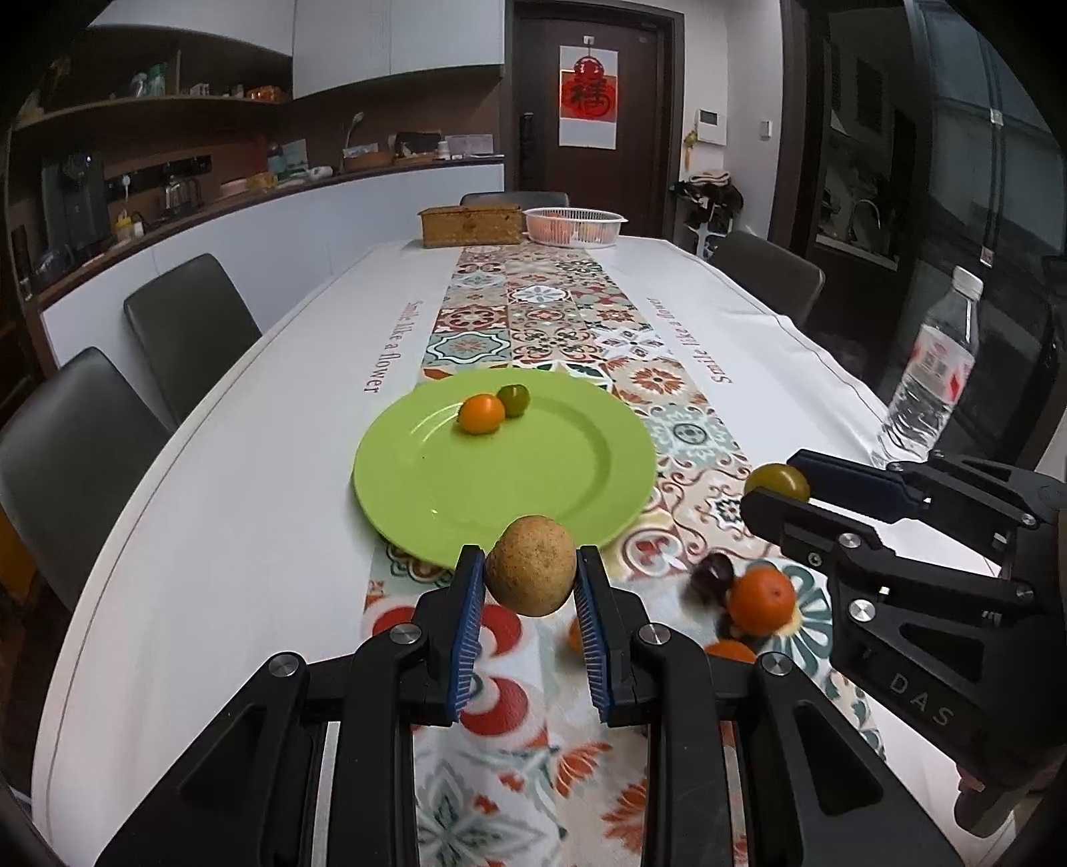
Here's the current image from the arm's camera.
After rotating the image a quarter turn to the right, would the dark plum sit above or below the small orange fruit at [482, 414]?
below
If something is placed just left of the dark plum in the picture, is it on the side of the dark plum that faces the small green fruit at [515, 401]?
yes
